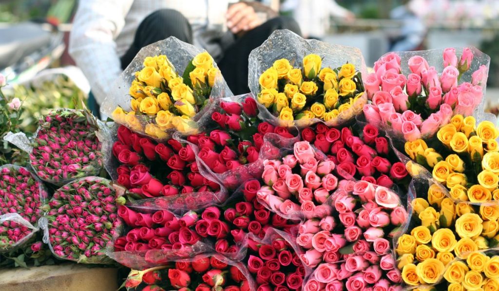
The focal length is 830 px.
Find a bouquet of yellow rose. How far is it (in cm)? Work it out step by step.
Position in the image: (165, 90)
Opposite edges: (111, 116), (215, 66)
Apparent span = √((215 − 111)² + (116 − 66)²) = 115 px
Real span ≈ 20.8 cm
Depth = focal length × real span / apparent span = 830 × 20.8 / 115 = 150.1 cm
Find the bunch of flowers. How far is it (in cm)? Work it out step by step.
Position in the image: (421, 92)
Opposite edges: (365, 106), (485, 80)
Apparent span = √((485 − 365)² + (106 − 80)²) = 123 px
Real span ≈ 21.1 cm
Depth = focal length × real span / apparent span = 830 × 21.1 / 123 = 142.4 cm
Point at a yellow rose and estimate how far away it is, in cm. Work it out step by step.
Position in the image: (430, 270)
Opposite edges: (416, 273), (444, 266)
Apparent span = √((444 − 416)² + (273 − 266)²) = 29 px
Real span ≈ 4.5 cm
Depth = focal length × real span / apparent span = 830 × 4.5 / 29 = 128.8 cm
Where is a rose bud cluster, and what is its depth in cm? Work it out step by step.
Position in the image: (158, 166)
Opposite edges: (112, 150), (219, 188)
Apparent span = √((219 − 112)² + (188 − 150)²) = 114 px
Real span ≈ 20.1 cm
Depth = focal length × real span / apparent span = 830 × 20.1 / 114 = 146.3 cm
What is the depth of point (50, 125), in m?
1.585
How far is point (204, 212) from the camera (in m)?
1.422
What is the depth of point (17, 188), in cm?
160.0
